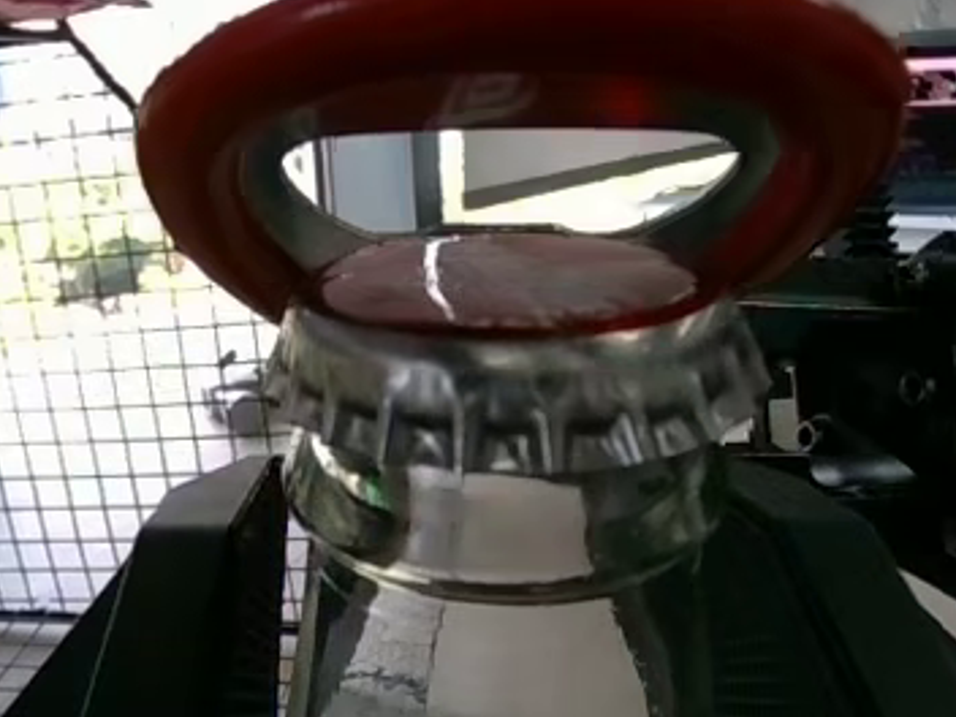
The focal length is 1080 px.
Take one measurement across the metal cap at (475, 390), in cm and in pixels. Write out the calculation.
Real span ≈ 3.5 cm
Edges: (267, 392), (764, 388)
Apparent span = √((764 − 267)² + (392 − 388)²) = 497 px
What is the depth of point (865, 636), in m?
0.067
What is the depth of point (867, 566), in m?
0.074
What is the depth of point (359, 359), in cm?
7.1
